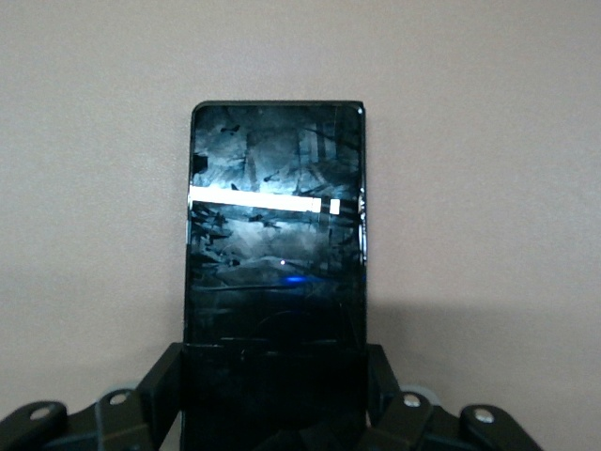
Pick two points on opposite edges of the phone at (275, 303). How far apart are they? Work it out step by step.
Real size ≈ 12.6 cm
Opposite edges: (275, 101), (275, 429)
Size in pixels = 429 − 101 = 328 px
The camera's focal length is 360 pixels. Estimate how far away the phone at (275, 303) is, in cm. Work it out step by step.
Distance from the camera = focal length × real size ÷ size in pixels = 360 × 12.6 ÷ 328 = 13.8 cm
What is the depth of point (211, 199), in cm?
14.2
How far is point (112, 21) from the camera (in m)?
0.160
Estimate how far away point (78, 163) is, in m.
0.156
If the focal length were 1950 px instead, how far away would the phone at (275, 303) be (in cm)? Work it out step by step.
Distance from the camera = focal length × real size ÷ size in pixels = 1950 × 12.6 ÷ 328 = 74.9 cm
